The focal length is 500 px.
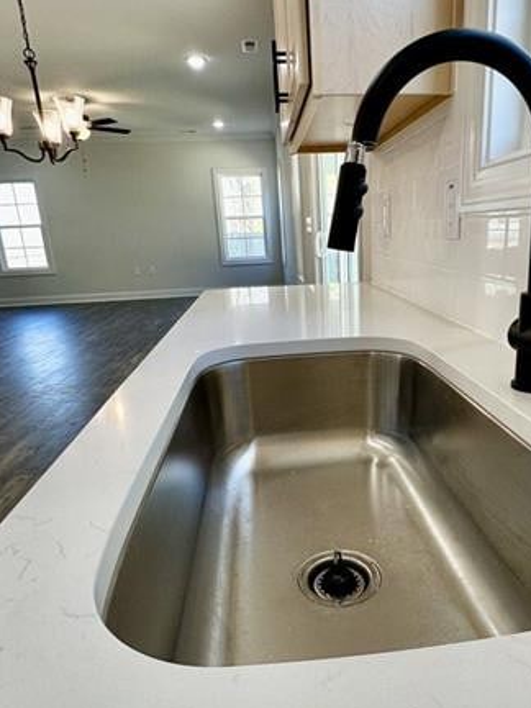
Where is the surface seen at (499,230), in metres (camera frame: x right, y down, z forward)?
(0.43, -0.23, 0.88)

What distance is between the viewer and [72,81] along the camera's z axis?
5.47 metres

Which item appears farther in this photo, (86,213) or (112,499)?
(86,213)

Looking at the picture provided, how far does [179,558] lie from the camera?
0.59 metres

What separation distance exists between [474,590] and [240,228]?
26.3ft

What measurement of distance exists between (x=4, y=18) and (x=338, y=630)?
4792mm

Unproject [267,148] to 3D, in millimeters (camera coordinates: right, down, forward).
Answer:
(98, -3121, 7855)

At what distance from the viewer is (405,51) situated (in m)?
0.53

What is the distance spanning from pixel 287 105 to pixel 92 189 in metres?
7.22

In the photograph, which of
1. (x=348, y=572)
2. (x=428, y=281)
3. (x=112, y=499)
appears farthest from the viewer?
(x=428, y=281)

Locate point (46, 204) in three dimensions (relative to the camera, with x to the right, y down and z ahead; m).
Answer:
(-3.23, -2.25, 8.20)

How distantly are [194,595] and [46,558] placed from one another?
0.27 m

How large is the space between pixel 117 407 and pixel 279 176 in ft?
24.3

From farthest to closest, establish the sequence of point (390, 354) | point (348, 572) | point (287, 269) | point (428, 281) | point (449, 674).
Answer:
point (287, 269) > point (428, 281) > point (390, 354) > point (348, 572) > point (449, 674)

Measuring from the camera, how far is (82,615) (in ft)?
1.06

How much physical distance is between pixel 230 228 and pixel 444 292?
7.40m

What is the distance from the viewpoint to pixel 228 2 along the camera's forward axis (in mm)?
3572

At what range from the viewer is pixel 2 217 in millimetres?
8281

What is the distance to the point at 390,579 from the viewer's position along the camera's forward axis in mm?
634

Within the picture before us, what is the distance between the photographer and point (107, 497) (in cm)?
46

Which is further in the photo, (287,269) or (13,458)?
(287,269)

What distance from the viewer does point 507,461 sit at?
0.58m
